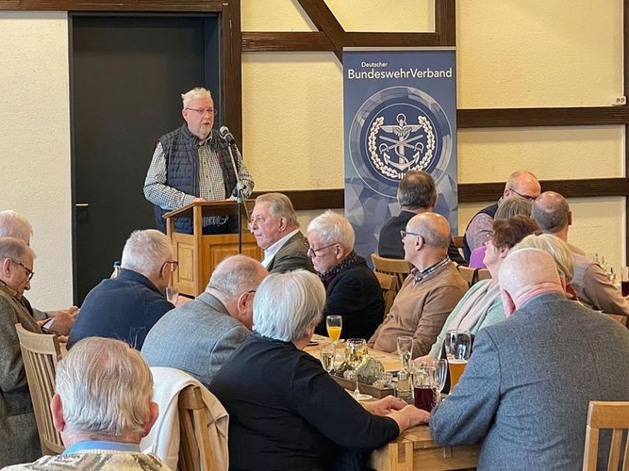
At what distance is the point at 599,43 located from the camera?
381 inches

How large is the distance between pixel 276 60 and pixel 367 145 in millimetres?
948

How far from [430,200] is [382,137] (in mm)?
1667

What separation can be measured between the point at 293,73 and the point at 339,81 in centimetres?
38

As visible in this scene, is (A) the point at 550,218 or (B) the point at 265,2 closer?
(A) the point at 550,218

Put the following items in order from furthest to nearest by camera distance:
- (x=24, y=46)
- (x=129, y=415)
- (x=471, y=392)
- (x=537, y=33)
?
1. (x=537, y=33)
2. (x=24, y=46)
3. (x=471, y=392)
4. (x=129, y=415)

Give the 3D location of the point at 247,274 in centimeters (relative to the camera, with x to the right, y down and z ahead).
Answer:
(-23, 13, 398)

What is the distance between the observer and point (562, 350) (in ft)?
10.4

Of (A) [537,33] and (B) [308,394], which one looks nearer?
(B) [308,394]

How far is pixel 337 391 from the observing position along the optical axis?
3.35 m

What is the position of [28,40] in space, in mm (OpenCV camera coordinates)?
(-1982, -1358, 8075)

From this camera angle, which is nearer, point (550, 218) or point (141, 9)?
point (550, 218)

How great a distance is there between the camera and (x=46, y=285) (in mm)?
8268

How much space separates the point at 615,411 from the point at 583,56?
7.10 m

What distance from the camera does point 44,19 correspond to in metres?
8.08

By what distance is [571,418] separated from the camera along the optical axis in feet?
10.3

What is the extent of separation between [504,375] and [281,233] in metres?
3.04

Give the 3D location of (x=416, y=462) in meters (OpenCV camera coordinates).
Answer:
(0.30, 0.67, 3.39)

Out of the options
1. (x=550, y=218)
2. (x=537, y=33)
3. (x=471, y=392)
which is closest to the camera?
(x=471, y=392)

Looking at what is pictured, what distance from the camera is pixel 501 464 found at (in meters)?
3.24

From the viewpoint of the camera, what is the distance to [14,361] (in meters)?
4.51

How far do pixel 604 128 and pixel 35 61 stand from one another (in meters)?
4.71

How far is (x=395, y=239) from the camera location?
7.02 metres
